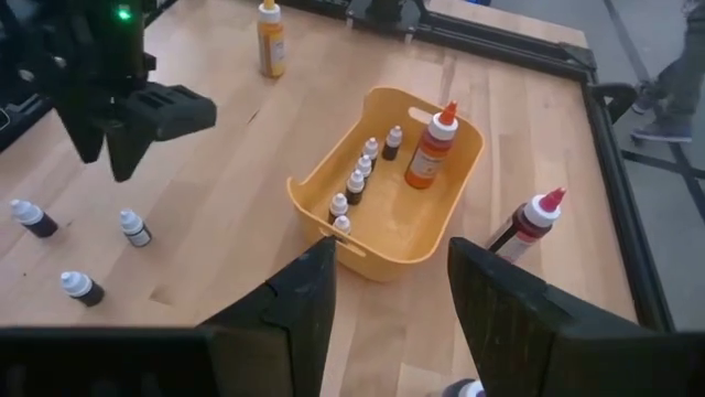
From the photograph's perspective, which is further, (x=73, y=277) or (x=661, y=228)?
(x=661, y=228)

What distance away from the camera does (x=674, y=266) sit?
4.795 ft

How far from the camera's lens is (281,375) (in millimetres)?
59

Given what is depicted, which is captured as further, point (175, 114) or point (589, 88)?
point (589, 88)

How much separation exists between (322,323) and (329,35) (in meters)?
0.60

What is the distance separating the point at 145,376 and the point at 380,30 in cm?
67.6

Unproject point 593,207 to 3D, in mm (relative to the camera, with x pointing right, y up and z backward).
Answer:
(314, -14, -461)

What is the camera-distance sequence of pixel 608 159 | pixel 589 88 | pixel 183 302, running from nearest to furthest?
pixel 183 302
pixel 608 159
pixel 589 88

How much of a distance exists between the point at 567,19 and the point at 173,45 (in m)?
3.20

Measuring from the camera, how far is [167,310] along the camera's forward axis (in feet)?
1.04

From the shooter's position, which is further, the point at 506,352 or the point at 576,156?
the point at 576,156

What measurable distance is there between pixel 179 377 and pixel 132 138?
0.28 m

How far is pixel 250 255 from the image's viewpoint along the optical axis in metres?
0.36

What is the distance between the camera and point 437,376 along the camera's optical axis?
31.7 centimetres

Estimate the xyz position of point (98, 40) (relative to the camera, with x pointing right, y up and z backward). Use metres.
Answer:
(-0.164, 0.102, -0.231)

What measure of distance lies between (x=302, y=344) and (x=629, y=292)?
462mm

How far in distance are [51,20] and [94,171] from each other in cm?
22.9

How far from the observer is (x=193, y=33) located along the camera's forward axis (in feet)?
1.84

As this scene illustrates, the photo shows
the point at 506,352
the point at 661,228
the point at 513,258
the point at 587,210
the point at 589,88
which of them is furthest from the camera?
the point at 661,228

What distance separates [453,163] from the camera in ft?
1.36

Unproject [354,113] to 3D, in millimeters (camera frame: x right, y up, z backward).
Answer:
(5, 117, -503)

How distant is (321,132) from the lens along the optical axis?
471mm

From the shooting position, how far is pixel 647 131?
2.00 metres
